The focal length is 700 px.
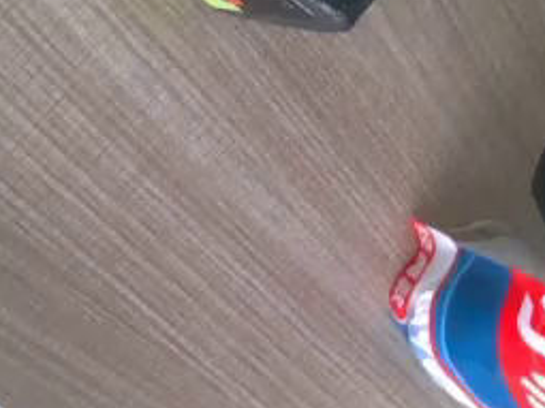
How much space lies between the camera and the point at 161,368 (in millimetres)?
284

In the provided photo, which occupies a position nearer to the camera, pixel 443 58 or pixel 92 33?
pixel 92 33

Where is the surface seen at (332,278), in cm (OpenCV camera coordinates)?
(2.5, 3.2, 30.0)

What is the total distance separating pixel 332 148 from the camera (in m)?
0.28

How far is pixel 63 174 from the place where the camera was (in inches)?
9.61

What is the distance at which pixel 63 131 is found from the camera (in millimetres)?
239

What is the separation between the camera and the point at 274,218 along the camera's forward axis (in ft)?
0.92

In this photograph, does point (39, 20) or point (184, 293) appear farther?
point (184, 293)

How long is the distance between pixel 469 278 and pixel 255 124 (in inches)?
3.87

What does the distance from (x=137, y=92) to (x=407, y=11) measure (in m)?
0.11

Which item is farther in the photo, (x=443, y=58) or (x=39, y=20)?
(x=443, y=58)

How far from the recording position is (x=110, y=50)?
0.24m

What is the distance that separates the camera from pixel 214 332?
28.8 cm

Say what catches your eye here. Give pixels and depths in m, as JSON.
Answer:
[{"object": "red-and-blue packet", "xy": [522, 362], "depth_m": 0.238}]

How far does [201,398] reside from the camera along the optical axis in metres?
0.29

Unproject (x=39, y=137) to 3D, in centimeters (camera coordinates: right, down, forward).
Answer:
(-8.1, -2.3, 23.7)

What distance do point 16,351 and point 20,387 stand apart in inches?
0.61

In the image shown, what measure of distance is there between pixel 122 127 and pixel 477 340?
5.86 inches
